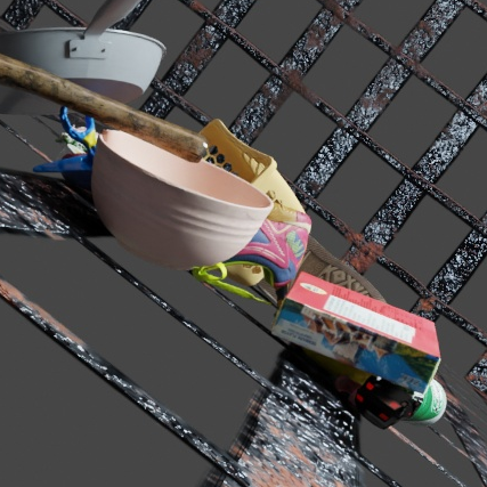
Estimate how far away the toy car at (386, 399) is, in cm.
92.0
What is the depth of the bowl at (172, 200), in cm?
83.3
